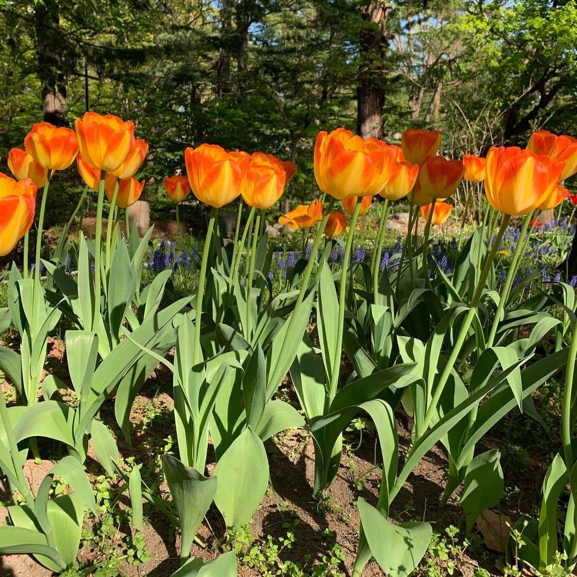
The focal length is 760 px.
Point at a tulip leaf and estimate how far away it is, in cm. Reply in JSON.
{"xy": [242, 480], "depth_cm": 75.1}
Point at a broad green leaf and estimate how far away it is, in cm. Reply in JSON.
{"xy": [188, 497], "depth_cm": 70.5}
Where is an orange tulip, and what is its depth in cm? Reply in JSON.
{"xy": [351, 164], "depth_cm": 71.3}
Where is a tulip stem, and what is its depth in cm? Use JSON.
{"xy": [463, 326], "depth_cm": 76.8}
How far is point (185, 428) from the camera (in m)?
0.81
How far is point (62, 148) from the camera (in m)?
0.88
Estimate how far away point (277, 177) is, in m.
0.85
